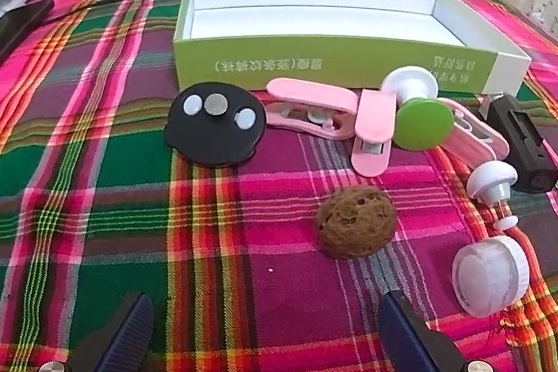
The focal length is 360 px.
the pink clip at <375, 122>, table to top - 0.022 meters
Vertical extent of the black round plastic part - 0.022 meters
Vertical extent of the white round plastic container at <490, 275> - 0.026 meters
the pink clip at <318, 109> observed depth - 0.172 meters
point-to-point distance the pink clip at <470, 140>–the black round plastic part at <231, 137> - 0.117 meters
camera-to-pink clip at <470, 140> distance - 0.159 meters
